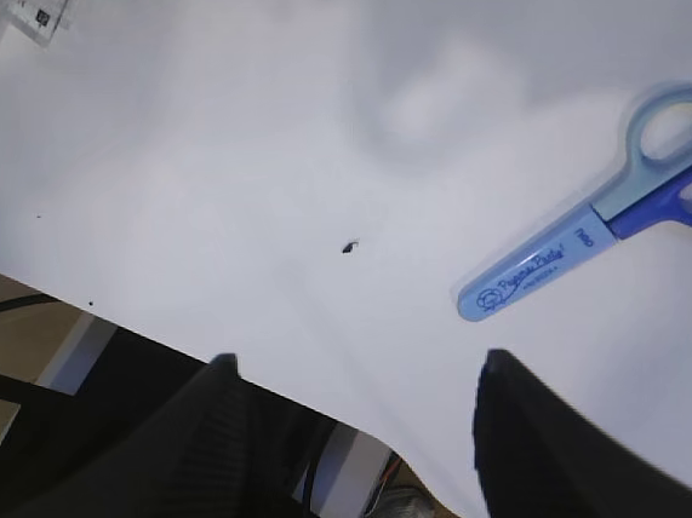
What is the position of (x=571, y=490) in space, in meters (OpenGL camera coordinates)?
(0.027, -0.028, -0.072)

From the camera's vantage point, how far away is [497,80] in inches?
8.51

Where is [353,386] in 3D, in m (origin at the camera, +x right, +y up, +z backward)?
(0.004, -0.061, -0.286)

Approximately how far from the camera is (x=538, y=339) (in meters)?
0.253

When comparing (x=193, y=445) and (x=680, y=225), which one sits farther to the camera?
(x=680, y=225)

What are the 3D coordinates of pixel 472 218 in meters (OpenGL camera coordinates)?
(0.051, 0.016, -0.239)

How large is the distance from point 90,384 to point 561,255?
48.8 centimetres

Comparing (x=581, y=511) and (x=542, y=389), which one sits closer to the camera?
(x=581, y=511)

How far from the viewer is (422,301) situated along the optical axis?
0.260 meters

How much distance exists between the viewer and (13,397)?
0.516 m

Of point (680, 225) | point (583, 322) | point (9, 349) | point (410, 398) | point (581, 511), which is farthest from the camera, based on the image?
point (9, 349)

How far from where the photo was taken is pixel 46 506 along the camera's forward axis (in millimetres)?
70

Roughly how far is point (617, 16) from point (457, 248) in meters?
0.102

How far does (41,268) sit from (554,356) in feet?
0.815

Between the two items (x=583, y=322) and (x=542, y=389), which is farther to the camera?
(x=583, y=322)

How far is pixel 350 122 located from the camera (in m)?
0.236

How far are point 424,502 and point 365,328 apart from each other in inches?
40.35

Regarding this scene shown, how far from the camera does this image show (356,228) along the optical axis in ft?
0.832

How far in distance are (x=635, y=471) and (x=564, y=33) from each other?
0.171 m

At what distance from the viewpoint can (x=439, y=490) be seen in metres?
0.298

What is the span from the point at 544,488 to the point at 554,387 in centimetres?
19.0

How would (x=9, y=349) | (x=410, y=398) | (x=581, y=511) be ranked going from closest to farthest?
(x=581, y=511) → (x=410, y=398) → (x=9, y=349)

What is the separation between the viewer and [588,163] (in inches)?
8.64
